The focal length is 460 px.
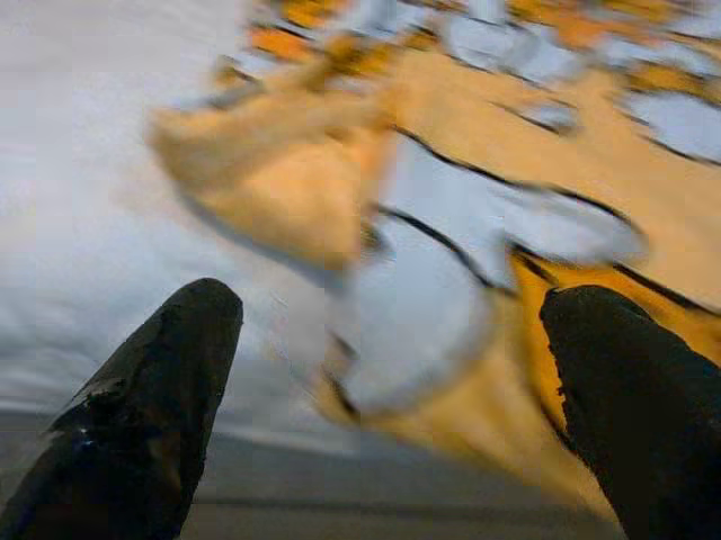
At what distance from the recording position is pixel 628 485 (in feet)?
0.236

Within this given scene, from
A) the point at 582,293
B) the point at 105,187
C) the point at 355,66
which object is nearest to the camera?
the point at 582,293

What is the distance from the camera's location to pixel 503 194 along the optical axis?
309 mm

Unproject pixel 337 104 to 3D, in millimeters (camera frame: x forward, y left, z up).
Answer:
(372, 18, 130)

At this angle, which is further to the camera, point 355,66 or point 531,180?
point 355,66

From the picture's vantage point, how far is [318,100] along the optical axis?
367mm

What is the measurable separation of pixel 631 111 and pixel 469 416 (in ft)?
1.155

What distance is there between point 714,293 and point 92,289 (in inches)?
16.45

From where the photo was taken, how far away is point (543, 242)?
29.1 centimetres

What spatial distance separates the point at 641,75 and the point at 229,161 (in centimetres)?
44.8

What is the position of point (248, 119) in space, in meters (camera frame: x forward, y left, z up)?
(0.333, 0.081, 0.105)

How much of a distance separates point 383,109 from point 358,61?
133 millimetres

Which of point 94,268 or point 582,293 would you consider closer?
point 582,293

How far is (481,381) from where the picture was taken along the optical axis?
0.264 metres

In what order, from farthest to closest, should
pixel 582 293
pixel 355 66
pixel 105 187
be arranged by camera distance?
pixel 355 66 → pixel 105 187 → pixel 582 293

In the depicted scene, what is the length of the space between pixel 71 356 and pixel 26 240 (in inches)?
3.51

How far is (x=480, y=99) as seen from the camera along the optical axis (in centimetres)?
42.2

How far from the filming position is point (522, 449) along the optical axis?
0.860ft

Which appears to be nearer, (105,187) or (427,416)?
(427,416)

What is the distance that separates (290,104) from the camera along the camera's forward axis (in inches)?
13.72

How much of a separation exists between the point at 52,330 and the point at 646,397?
366 mm

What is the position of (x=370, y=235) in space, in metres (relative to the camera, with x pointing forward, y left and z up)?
(0.290, -0.007, 0.018)

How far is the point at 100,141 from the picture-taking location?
38.6 centimetres
